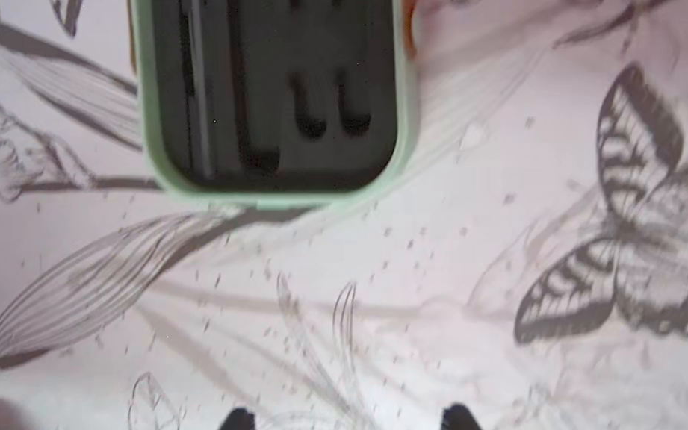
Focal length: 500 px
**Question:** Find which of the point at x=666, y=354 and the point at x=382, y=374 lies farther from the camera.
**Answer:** point at x=382, y=374

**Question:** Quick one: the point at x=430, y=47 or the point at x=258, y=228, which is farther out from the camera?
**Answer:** point at x=258, y=228

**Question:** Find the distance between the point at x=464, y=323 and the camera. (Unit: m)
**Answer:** 0.184

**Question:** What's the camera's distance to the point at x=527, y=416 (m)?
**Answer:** 0.182

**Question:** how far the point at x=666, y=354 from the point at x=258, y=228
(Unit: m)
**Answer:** 0.147

